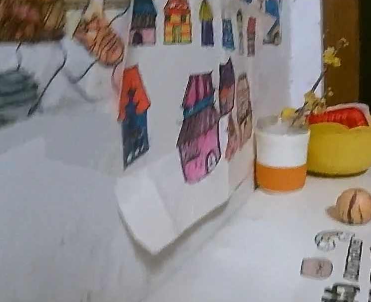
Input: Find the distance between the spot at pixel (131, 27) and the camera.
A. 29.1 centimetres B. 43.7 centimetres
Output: A
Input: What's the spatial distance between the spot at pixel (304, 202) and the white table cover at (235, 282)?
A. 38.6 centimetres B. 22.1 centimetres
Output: B
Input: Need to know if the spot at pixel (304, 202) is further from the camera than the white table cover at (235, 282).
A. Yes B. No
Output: A
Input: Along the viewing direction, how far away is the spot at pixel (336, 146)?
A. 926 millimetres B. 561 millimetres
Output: B
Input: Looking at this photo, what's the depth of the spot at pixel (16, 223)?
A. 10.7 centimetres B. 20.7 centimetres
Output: B
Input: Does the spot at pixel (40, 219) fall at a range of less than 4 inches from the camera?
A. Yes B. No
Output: B
